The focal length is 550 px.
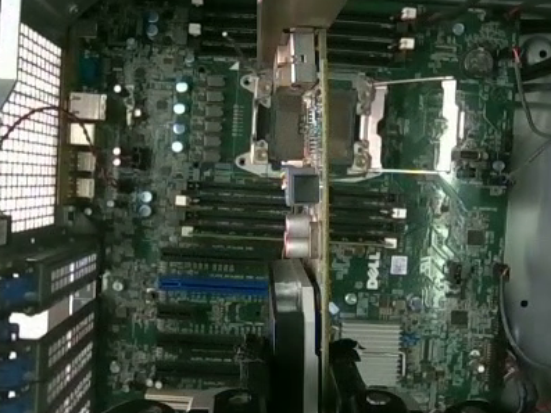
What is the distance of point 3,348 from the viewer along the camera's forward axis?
262mm

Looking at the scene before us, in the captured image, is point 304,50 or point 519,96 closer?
point 304,50

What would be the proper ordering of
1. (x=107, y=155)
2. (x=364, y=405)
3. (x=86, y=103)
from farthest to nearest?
1. (x=107, y=155)
2. (x=86, y=103)
3. (x=364, y=405)

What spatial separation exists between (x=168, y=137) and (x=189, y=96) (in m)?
0.03

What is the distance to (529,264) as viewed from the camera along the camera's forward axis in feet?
1.34

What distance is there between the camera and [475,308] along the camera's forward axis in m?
0.39

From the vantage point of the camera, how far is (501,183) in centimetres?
38.7

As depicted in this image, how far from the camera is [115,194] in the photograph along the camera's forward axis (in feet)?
1.25

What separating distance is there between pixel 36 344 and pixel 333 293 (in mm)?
199

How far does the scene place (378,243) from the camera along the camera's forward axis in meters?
0.39

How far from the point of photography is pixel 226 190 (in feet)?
1.25

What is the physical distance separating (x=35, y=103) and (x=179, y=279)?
5.99 inches

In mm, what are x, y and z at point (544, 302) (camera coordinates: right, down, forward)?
(201, 72, 410)

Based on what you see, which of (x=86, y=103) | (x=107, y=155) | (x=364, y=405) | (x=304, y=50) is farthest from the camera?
(x=107, y=155)

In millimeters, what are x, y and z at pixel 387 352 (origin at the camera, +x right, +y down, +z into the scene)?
(79, 103, 389)

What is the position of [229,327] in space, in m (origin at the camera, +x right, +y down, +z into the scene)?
(-0.033, 0.086, 0.389)

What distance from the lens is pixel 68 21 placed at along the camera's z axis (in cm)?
32.6

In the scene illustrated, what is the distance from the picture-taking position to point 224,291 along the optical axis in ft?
1.26

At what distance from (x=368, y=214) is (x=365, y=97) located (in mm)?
81

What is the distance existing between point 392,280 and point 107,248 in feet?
0.67

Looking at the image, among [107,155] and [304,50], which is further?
[107,155]

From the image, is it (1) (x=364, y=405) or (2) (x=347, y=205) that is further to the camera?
(2) (x=347, y=205)

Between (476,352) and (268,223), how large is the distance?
0.580ft
